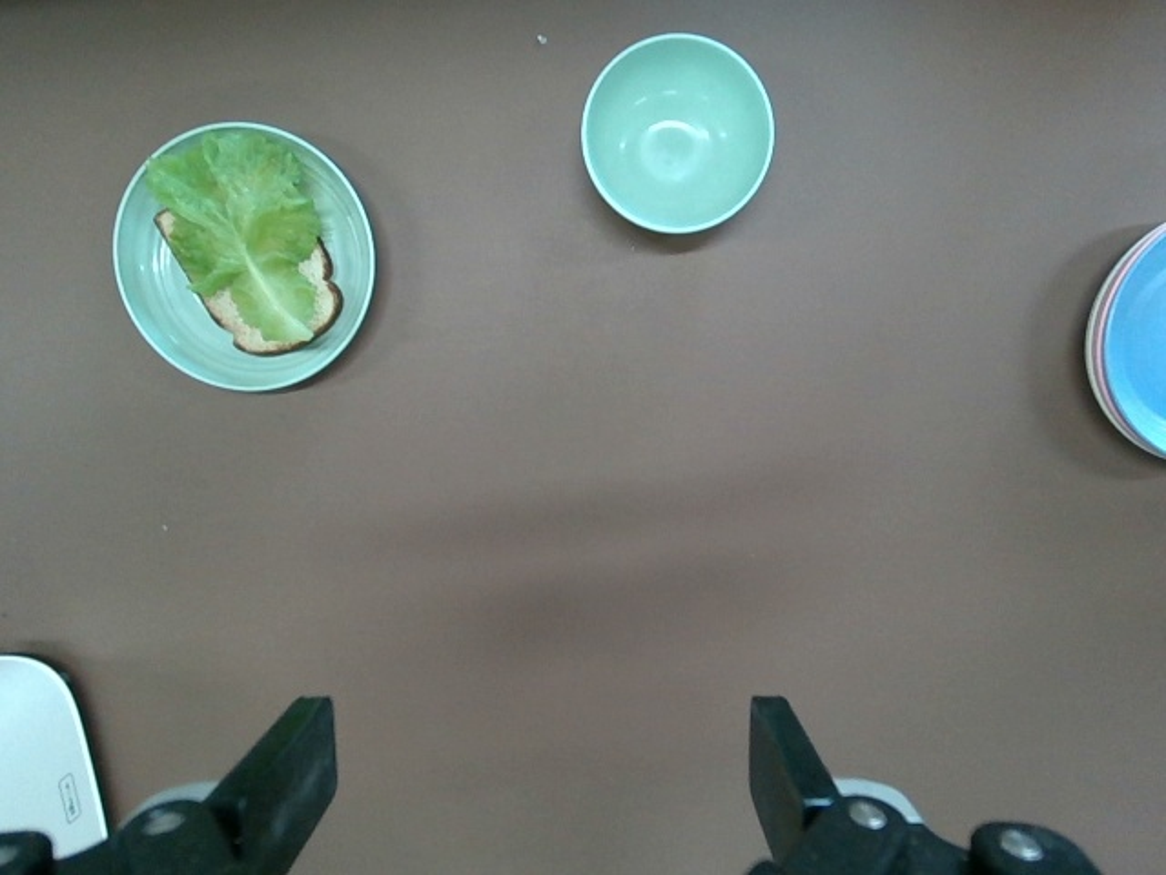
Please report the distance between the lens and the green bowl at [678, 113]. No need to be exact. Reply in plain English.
Relative to the camera, the green bowl at [678, 113] sits at a depth of 53 centimetres.
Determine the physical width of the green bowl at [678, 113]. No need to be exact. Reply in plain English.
The width of the green bowl at [678, 113] is 13 centimetres.
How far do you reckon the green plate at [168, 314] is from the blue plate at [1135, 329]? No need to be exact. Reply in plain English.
The estimated distance from the blue plate at [1135, 329] to the green plate at [168, 314] is 75 centimetres.
